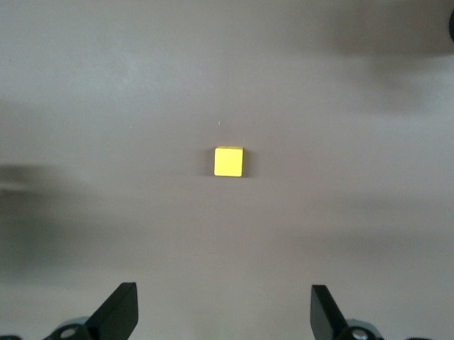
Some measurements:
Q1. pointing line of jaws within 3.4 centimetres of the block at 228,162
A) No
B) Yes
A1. A)

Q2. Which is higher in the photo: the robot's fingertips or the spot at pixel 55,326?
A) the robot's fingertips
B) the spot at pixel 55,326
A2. A)

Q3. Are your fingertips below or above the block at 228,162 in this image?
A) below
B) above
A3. A)

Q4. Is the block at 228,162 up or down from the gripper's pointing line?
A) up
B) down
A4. A)

